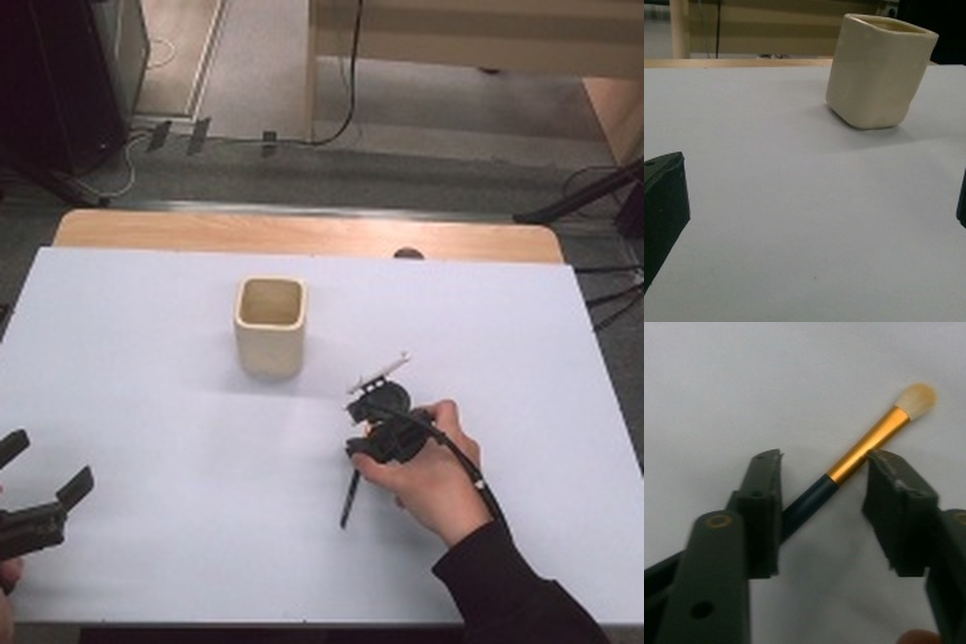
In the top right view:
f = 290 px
the cream cup at pixel [880, 70] breadth - 97 millimeters
direct distance the cream cup at pixel [880, 70]–the bare white table at pixel [730, 134] - 162 millimeters
